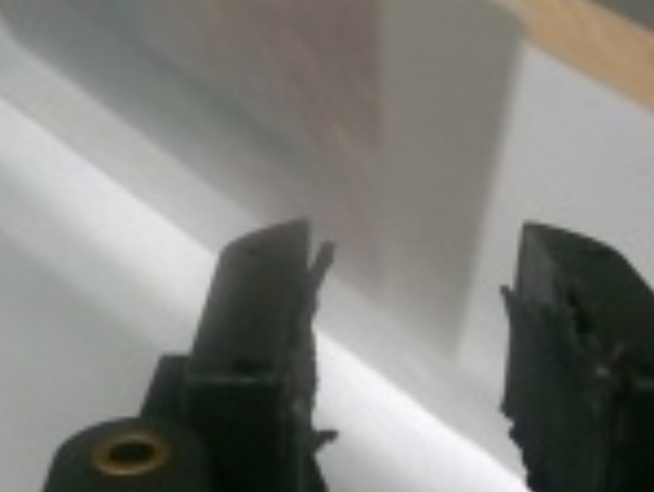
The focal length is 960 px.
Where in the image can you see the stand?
(269, 19)

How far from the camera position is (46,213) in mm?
315

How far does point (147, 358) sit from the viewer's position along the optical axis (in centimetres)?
28.1

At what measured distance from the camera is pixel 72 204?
1.048 feet

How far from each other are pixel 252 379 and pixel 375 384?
211 millimetres

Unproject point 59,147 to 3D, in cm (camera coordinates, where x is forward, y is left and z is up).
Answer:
(33.7, 9.5, 3.5)

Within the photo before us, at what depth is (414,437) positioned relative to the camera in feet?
0.895

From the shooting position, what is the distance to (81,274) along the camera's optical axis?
0.983 ft

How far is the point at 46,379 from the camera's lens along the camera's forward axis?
0.891 ft

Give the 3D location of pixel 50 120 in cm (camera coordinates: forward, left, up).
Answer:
(34.1, 9.9, 4.5)

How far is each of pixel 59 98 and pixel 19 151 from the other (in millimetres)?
24

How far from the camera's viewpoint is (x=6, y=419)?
10.30 inches

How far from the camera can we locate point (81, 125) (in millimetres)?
338
